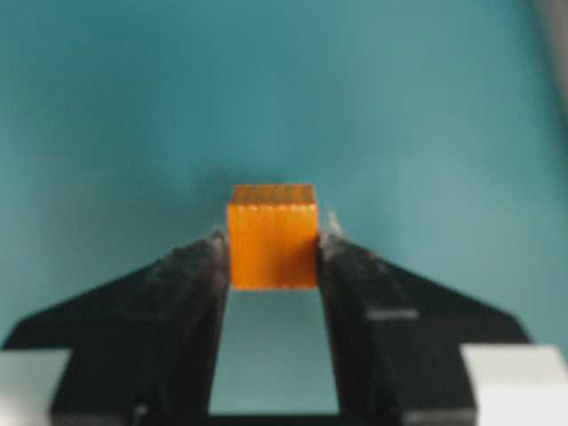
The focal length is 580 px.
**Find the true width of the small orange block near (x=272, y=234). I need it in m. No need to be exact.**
0.02 meters

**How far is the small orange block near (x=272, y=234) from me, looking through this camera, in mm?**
151 millimeters

